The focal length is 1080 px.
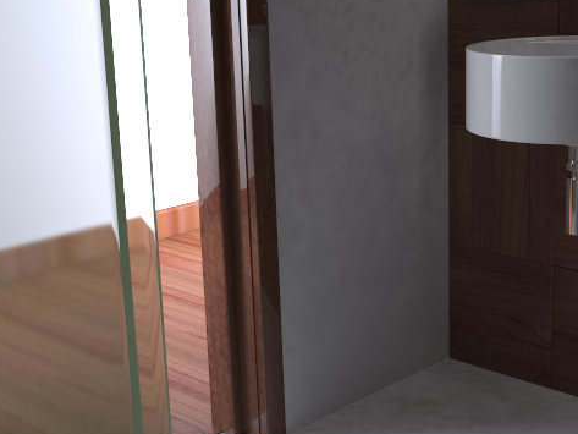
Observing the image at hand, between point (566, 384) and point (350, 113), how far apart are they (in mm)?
852

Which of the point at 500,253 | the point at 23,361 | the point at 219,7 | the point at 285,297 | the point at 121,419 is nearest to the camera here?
the point at 23,361

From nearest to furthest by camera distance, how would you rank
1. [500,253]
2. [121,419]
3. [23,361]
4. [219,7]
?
[23,361] → [121,419] → [219,7] → [500,253]

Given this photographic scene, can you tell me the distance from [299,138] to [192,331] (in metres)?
0.98

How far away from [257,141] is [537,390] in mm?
975

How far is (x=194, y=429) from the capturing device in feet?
8.26

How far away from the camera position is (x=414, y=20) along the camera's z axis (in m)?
2.58

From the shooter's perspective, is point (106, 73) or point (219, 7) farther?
point (219, 7)

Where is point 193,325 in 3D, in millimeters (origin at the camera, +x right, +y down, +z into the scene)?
(-281, 321, 3199)

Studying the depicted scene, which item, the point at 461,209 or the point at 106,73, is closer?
the point at 106,73

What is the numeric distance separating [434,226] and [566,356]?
1.49 feet

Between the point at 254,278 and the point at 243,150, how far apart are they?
0.92 feet

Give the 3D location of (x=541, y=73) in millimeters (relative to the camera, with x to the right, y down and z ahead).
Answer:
(476, -269, 2039)

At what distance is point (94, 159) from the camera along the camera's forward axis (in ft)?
3.63

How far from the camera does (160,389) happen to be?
122cm

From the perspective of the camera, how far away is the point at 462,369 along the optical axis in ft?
9.23

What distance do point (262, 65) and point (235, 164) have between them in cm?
22

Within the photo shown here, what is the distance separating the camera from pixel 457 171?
2742 millimetres

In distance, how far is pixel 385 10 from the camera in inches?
98.6

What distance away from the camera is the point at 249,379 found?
2.44 metres

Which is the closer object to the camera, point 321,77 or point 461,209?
point 321,77

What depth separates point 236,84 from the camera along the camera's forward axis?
2.27 m

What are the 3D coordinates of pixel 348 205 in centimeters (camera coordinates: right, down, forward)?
(14, -3, 252)
